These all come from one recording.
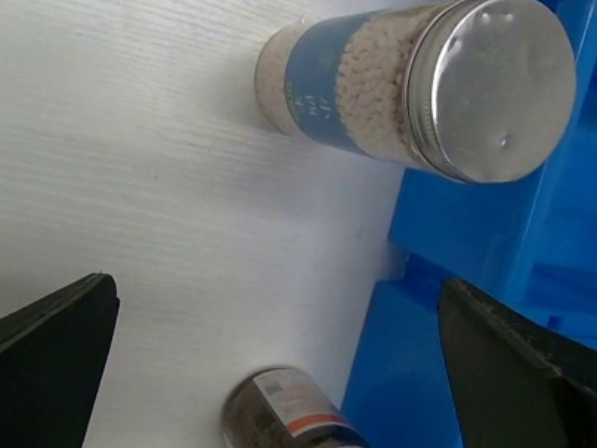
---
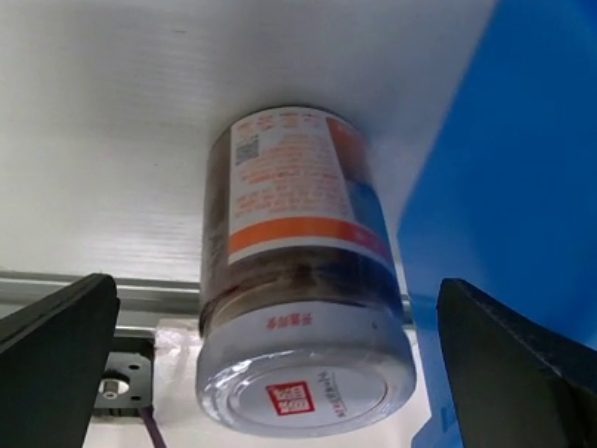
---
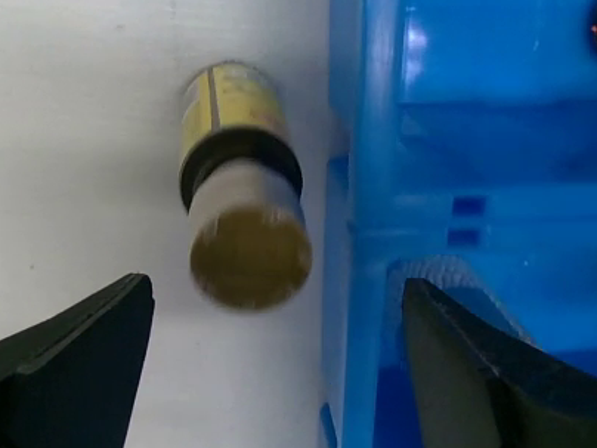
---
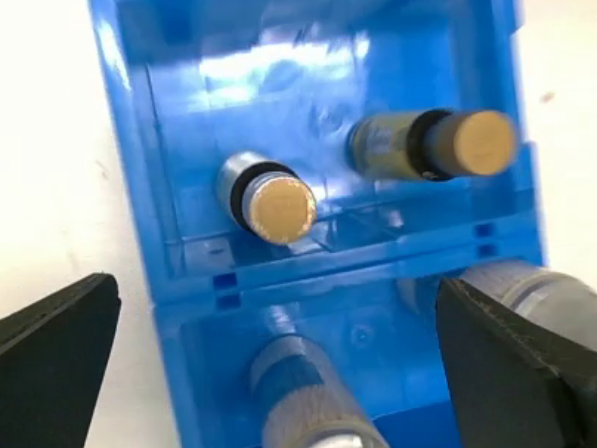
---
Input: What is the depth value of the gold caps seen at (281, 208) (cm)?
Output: 23.7 centimeters
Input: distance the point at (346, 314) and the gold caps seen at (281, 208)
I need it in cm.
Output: 18.8 centimeters
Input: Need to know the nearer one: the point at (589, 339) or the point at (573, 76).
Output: the point at (589, 339)
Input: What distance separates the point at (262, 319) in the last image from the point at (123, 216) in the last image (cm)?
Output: 11.5 centimeters
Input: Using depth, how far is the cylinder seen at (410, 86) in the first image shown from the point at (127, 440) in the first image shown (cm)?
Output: 24.4 centimeters
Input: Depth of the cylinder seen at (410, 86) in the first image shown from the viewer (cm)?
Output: 17.4 centimeters
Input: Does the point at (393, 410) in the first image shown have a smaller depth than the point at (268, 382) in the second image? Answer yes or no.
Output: no
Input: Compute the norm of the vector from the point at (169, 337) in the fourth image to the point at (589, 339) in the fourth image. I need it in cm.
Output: 19.7 centimeters
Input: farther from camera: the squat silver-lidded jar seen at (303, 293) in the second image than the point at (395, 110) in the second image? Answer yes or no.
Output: no
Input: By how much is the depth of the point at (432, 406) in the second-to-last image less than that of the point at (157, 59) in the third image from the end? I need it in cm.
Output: 6.8 centimeters
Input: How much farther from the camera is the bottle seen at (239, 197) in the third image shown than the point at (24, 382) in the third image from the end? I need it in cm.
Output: 2.9 centimeters
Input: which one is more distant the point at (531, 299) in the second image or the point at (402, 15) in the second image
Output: the point at (402, 15) in the second image
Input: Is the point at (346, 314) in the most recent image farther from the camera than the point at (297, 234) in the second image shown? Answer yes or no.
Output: yes
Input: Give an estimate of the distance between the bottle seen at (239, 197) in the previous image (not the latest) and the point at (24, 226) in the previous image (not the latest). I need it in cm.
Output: 18.9 centimeters
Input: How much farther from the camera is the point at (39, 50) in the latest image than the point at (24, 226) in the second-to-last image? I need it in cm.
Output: 7.9 centimeters
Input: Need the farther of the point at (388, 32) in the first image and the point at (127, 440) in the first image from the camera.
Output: the point at (127, 440) in the first image
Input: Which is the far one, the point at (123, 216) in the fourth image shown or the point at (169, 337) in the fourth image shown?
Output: the point at (123, 216) in the fourth image shown
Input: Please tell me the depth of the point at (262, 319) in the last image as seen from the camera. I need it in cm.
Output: 39.6 centimeters
